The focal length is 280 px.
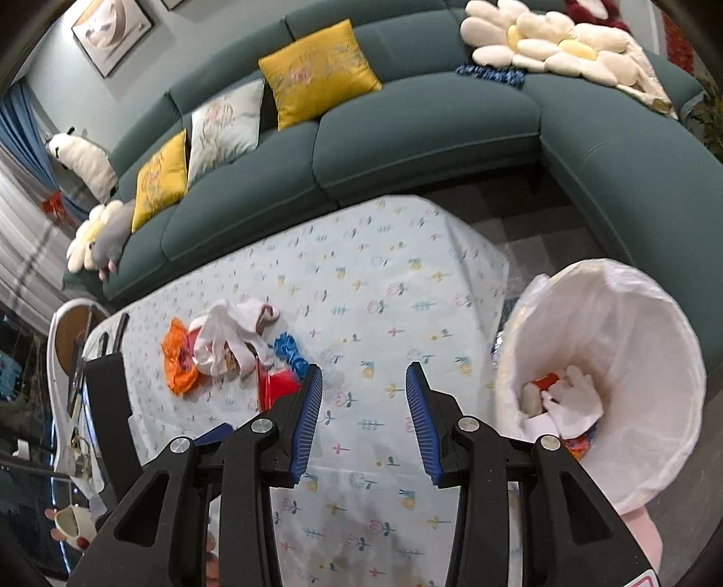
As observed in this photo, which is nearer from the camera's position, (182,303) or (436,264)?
(436,264)

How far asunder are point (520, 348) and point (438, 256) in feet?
0.498

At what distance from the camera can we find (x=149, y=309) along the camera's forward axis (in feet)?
1.753

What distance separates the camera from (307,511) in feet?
0.733

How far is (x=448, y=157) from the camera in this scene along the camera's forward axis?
0.681 metres

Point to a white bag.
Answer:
[632,343]

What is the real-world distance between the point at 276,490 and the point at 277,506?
19 mm

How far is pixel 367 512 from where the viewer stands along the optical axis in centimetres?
20.8

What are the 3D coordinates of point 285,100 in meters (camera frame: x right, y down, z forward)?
(-0.305, -0.794, 0.856)

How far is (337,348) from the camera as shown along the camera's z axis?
31.0cm

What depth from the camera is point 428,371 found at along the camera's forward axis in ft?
0.858

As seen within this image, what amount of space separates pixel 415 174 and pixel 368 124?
204 mm

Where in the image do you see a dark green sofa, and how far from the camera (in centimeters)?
[406, 143], 66.0 centimeters

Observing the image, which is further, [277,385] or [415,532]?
[277,385]

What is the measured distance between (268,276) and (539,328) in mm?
385

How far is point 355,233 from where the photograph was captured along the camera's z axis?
1.298 ft

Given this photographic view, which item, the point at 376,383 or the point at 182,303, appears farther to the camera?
the point at 182,303

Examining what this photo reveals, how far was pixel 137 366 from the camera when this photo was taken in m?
0.447

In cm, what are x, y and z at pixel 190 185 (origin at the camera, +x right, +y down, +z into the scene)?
(-77.7, -53.0, 100.5)
